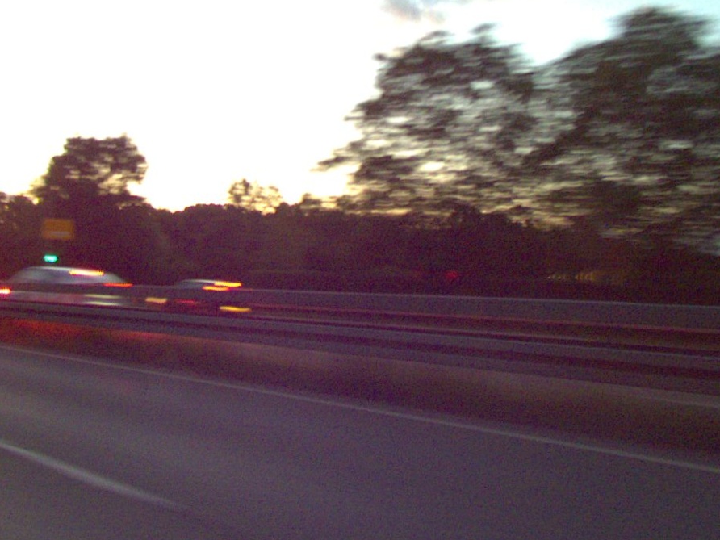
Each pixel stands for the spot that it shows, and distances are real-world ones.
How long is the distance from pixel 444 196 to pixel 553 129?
7079 mm

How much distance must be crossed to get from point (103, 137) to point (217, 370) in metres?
47.7

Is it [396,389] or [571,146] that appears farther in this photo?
[571,146]

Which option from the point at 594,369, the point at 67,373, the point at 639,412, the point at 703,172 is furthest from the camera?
the point at 703,172

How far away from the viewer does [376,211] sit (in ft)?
111

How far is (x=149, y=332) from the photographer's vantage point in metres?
12.3

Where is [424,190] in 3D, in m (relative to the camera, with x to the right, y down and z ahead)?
(2.64, -3.33, 35.24)

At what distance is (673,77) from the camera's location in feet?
118

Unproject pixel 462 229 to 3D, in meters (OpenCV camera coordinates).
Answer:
(4.31, -1.69, 36.05)

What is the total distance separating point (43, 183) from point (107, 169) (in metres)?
5.37

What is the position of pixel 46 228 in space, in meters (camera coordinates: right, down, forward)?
(-19.21, -2.45, 47.14)

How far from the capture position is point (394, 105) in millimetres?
35729

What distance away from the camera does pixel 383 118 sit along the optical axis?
3507 cm

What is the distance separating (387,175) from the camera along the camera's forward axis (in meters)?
34.3

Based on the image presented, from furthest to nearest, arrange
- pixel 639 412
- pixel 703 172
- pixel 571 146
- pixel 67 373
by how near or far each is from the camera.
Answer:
pixel 571 146 → pixel 703 172 → pixel 67 373 → pixel 639 412

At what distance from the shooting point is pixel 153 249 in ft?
184

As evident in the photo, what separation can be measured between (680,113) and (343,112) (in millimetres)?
14387

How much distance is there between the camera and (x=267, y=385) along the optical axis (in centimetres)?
1032

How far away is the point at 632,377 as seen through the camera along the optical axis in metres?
7.60

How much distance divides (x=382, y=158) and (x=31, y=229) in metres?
34.1

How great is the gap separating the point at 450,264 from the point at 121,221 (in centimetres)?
2159

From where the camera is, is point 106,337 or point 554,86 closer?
point 106,337
